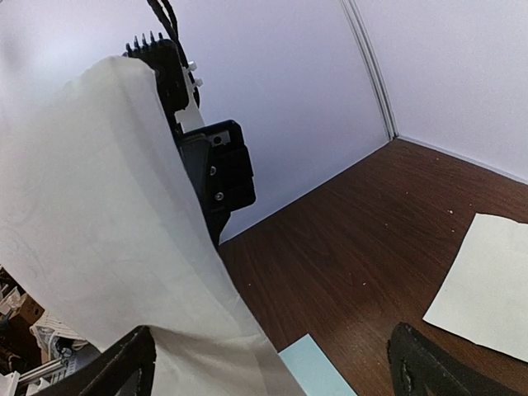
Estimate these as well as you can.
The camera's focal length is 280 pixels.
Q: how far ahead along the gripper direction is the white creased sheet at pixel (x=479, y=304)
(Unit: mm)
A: 158 millimetres
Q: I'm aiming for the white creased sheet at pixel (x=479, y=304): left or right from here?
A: right
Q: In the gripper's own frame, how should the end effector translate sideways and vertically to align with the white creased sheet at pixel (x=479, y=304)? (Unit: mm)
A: 312 millimetres to the right; 185 millimetres down
